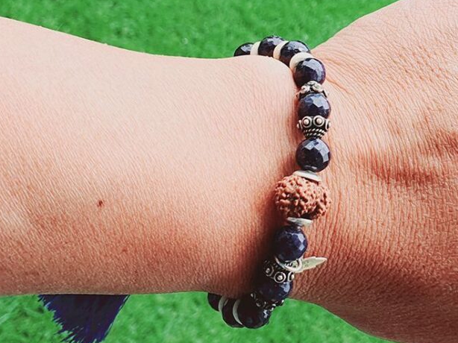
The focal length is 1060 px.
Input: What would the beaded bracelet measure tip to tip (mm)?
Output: About 65 mm.
